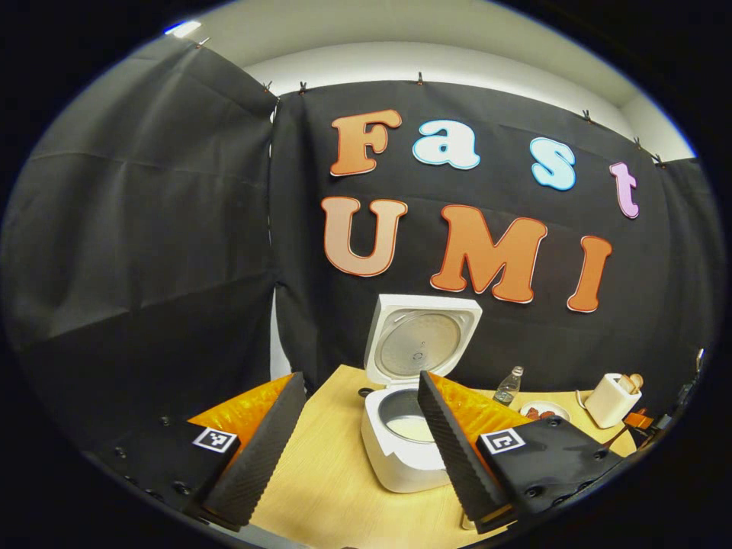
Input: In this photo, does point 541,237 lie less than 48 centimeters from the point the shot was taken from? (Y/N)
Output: N
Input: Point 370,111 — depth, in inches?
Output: 30.7
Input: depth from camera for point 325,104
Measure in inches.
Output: 32.6
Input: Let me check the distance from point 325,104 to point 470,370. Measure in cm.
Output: 137.8
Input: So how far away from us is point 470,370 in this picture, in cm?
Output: 76.5
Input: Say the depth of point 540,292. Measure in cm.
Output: 67.1
